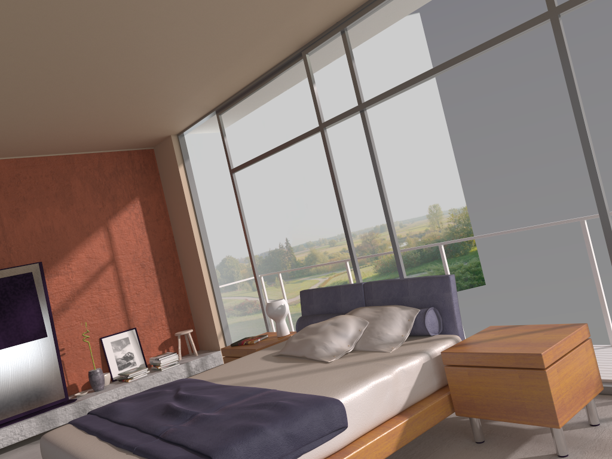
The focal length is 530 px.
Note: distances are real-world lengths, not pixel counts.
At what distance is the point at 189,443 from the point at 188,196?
4822 millimetres

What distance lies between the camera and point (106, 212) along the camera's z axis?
6.84m

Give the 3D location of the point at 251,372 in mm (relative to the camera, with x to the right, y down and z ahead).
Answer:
(-392, 1021, 3795)

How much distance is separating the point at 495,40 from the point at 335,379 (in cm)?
244

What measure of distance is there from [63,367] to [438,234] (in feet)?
64.8

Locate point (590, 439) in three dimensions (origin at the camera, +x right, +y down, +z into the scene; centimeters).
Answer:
(153, 113, 285)

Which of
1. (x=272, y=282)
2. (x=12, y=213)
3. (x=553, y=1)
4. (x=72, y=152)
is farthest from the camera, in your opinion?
(x=272, y=282)

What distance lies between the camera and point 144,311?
6.94 m

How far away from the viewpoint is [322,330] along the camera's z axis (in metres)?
3.85

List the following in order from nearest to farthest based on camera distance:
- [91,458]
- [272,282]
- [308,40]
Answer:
[91,458] < [308,40] < [272,282]

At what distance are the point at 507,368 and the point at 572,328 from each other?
0.49m

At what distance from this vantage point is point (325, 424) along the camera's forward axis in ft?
8.52

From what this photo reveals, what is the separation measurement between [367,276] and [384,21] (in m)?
19.5

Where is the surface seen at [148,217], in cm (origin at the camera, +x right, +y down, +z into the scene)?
(-213, -16, 718)

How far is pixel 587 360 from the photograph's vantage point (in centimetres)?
295

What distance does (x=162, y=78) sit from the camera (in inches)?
193

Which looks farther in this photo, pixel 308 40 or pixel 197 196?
pixel 197 196

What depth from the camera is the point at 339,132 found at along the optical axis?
23961mm

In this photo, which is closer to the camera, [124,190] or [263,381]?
[263,381]

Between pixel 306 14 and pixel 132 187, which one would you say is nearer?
pixel 306 14

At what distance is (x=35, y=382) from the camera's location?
5.60m

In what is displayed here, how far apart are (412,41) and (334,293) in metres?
22.0

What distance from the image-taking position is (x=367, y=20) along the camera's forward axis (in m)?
4.66
